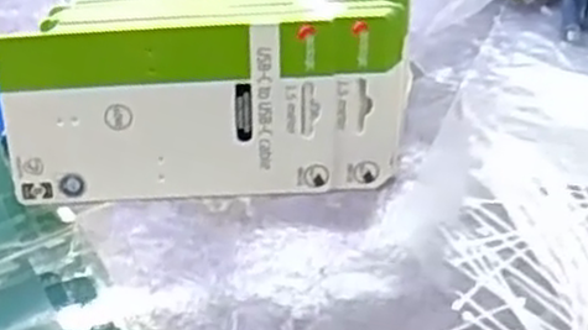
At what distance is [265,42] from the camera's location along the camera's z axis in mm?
486

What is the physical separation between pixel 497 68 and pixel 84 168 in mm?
246

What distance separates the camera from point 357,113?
0.509 m

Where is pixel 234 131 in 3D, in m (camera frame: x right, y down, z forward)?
(-0.033, -0.018, 0.506)

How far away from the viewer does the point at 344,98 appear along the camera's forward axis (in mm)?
505

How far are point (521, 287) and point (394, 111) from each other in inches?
4.59

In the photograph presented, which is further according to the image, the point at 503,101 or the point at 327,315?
the point at 503,101

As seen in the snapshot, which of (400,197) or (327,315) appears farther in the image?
(400,197)

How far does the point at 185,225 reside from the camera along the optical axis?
50.9 cm

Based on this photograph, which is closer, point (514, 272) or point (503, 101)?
point (514, 272)

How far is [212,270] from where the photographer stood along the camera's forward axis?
48.8cm

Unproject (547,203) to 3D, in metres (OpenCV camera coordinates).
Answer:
(0.136, 0.021, 0.506)

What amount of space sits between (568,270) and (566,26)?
196 mm

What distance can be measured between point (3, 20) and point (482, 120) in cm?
33.6

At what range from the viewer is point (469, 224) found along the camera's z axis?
500 millimetres

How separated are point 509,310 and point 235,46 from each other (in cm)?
19.6

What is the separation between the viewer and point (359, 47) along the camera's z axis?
19.32 inches

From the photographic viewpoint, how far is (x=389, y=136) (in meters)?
0.518

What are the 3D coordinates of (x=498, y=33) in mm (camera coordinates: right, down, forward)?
(126, -81, 593)

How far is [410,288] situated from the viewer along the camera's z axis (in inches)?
18.77
